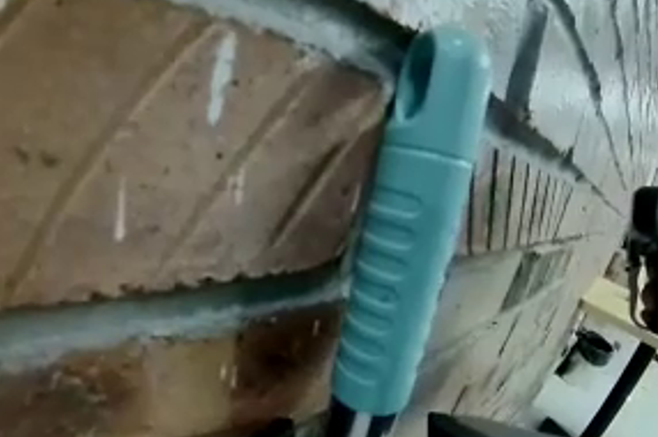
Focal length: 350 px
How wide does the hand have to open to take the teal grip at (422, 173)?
2.1 cm
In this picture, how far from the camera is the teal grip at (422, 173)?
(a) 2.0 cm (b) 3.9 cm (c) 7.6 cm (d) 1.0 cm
c
